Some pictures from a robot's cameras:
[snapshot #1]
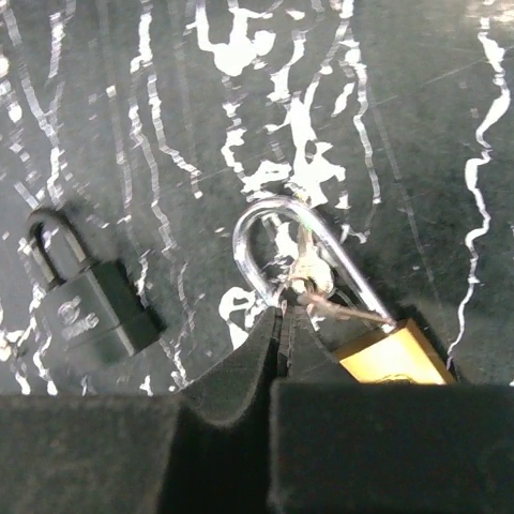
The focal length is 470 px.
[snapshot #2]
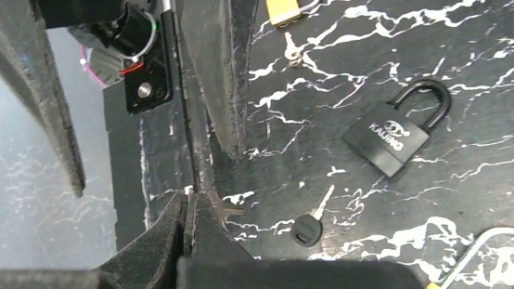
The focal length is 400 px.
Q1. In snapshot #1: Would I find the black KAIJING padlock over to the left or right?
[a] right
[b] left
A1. b

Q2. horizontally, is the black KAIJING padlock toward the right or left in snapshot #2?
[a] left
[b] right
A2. b

